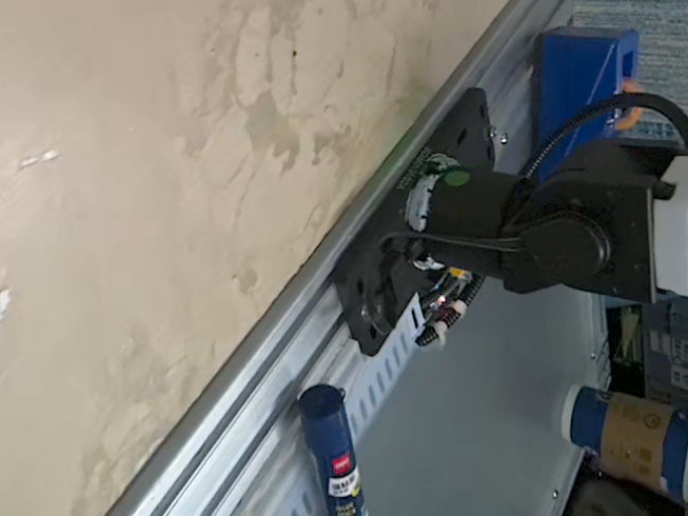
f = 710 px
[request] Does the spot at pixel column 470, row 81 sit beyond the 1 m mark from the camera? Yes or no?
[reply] No
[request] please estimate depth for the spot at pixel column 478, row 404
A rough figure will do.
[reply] Approx. 0.64 m
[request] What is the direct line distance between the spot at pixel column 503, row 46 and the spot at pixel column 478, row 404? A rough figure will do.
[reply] Approx. 0.28 m
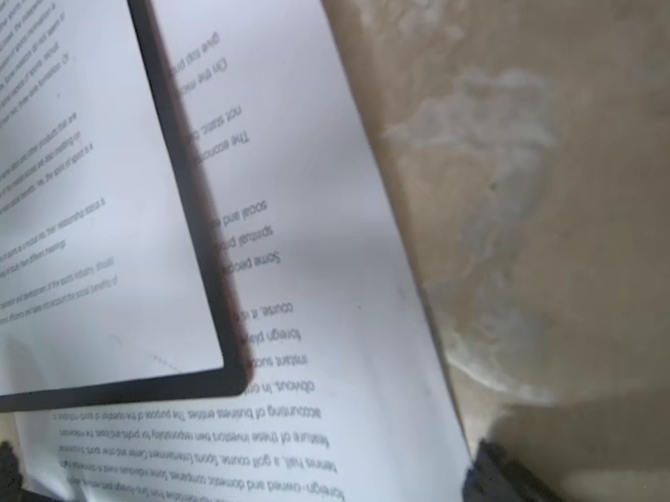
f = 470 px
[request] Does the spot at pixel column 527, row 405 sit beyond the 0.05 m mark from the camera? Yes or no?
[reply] Yes
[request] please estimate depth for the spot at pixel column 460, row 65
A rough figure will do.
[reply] Approx. 0.09 m
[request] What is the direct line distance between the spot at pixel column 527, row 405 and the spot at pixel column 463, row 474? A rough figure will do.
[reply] Approx. 0.02 m
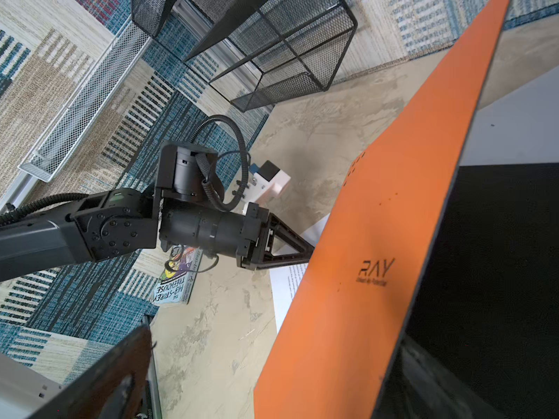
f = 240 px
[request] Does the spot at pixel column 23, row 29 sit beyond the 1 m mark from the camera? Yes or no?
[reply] No
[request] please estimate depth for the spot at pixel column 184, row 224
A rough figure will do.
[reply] Approx. 0.29 m
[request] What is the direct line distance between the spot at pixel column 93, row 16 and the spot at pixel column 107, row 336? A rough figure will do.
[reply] Approx. 0.77 m
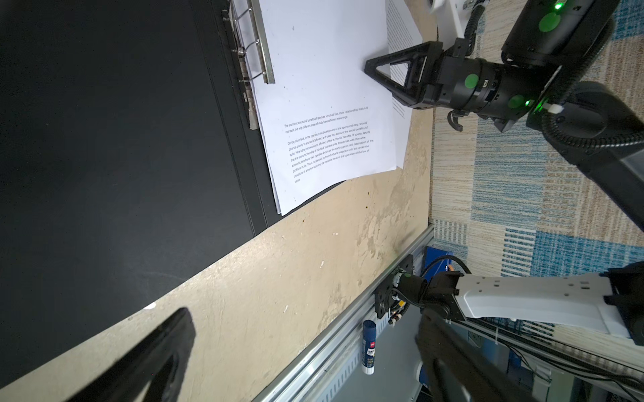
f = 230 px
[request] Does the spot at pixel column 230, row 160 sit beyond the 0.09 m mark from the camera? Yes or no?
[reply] Yes
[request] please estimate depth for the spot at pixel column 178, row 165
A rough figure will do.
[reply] Approx. 0.18 m
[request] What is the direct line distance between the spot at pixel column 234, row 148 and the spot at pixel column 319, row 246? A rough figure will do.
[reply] Approx. 0.18 m
